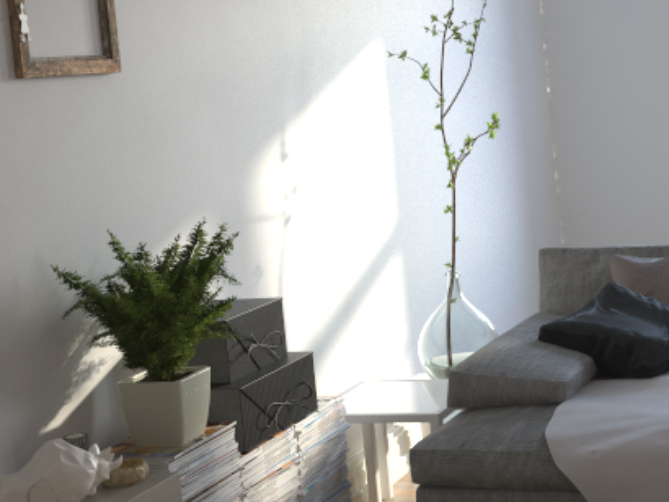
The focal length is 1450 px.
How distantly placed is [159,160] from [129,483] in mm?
952

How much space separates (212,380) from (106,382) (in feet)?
0.91

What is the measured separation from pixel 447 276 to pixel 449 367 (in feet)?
1.00

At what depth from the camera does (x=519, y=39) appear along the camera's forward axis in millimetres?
6692

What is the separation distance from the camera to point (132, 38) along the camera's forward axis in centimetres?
365

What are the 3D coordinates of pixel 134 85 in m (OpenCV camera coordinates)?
(-0.49, -0.41, 3.65)

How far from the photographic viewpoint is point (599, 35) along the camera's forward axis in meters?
6.94

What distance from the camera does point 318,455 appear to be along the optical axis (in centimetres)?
394

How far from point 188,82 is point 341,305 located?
1126mm

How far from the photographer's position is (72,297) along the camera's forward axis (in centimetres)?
339

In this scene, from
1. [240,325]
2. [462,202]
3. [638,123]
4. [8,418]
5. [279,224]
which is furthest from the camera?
[638,123]

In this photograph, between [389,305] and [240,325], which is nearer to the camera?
[240,325]

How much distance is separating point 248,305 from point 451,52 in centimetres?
231

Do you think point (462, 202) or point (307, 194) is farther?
point (462, 202)

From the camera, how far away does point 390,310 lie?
16.8 ft

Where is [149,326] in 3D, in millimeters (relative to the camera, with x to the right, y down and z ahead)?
(-394, 160, 3187)

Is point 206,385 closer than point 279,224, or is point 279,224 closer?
point 206,385

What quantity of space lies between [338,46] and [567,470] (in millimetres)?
1822

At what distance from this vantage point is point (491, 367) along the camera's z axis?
4.03 metres

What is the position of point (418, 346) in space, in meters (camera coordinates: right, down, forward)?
(0.28, 0.32, 4.85)

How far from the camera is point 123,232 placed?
141 inches

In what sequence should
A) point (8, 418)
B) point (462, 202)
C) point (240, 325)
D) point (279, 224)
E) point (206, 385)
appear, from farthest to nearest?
point (462, 202), point (279, 224), point (240, 325), point (206, 385), point (8, 418)

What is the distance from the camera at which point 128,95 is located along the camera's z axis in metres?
3.62
